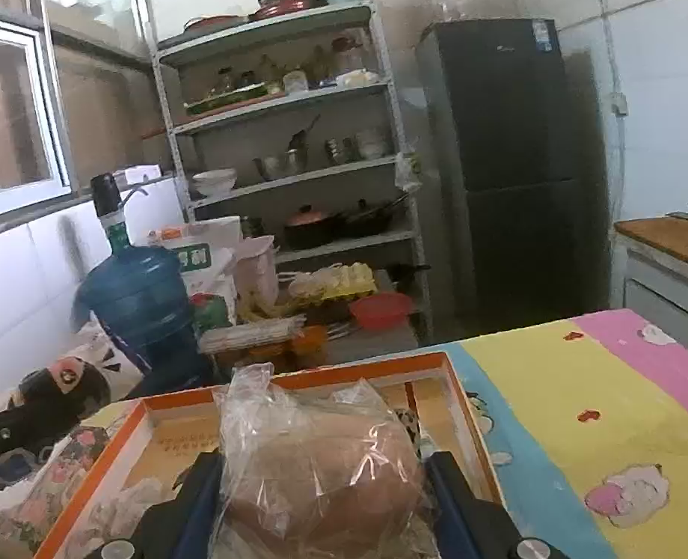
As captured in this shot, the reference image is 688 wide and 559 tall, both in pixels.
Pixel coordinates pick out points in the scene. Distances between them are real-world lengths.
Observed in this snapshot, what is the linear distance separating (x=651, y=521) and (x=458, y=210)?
1.858m

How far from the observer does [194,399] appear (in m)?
0.416

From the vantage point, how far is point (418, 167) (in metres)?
1.955

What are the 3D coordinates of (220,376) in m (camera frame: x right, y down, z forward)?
(-0.320, 0.247, 1.144)

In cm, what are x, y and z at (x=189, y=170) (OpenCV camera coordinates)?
(-71.4, -52.3, 203.3)

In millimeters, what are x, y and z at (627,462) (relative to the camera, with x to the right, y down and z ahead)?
(197, 118, 253)

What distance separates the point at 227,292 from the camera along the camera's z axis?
1451 millimetres

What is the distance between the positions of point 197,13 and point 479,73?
146.6 centimetres

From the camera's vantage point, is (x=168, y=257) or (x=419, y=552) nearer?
(x=419, y=552)

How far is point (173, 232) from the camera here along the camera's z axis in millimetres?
1366

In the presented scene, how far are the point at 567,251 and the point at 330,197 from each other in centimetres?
118.2

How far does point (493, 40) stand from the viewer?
163.0 cm

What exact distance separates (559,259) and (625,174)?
20.10 inches

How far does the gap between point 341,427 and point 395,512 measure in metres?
0.026

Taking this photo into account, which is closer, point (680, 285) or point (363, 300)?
point (680, 285)

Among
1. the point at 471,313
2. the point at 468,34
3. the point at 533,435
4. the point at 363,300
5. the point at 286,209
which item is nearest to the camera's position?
the point at 533,435

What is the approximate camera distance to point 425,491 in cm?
10.1

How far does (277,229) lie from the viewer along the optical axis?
2280mm

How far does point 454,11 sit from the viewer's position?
1911mm

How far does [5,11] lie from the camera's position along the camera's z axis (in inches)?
33.30

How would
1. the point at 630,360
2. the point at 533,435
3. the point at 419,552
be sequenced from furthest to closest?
1. the point at 630,360
2. the point at 533,435
3. the point at 419,552

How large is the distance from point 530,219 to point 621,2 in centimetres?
106.8

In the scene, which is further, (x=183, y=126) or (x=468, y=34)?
(x=183, y=126)
